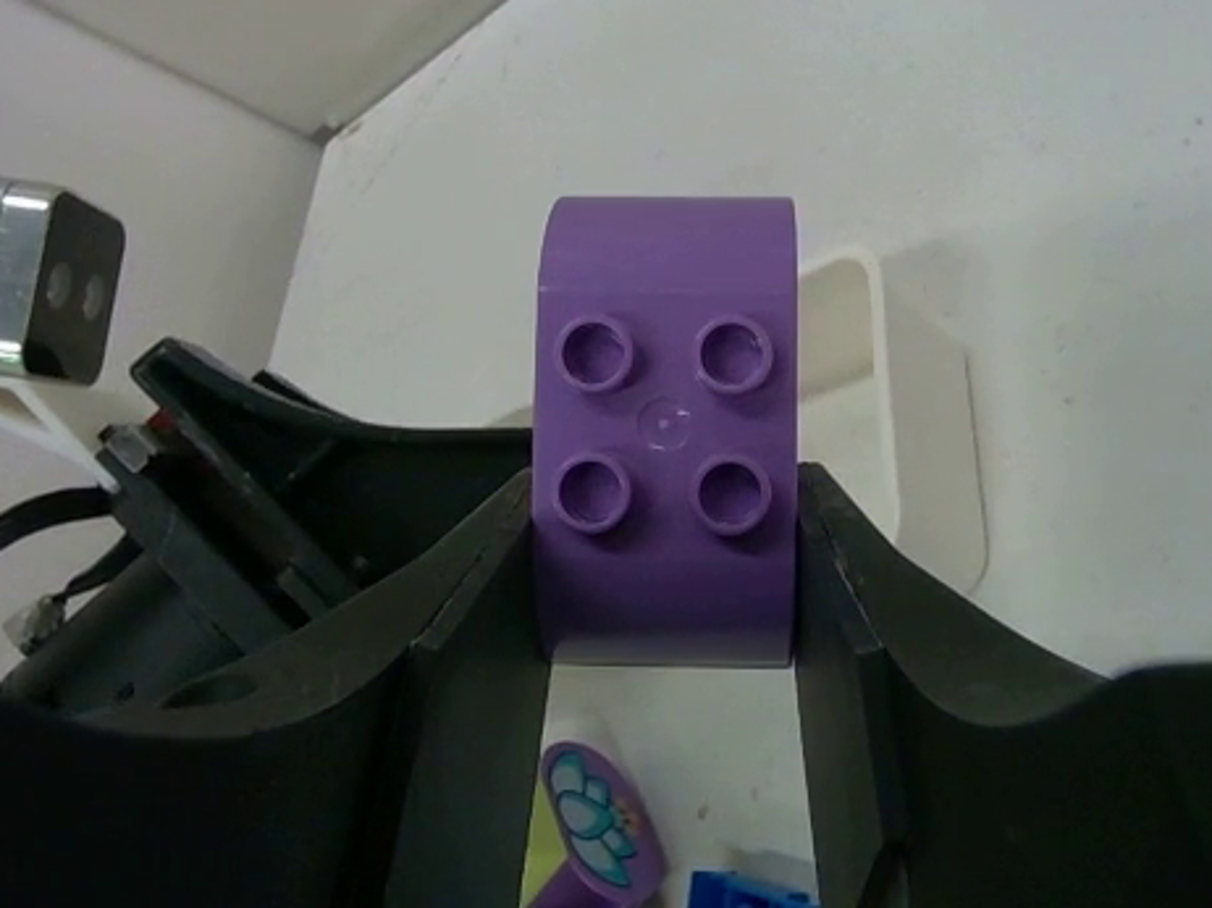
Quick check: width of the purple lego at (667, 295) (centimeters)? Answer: 3.1 centimeters
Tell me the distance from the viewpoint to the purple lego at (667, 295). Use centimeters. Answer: 12.5 centimeters
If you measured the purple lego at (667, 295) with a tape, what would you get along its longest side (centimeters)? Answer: 5.8 centimeters
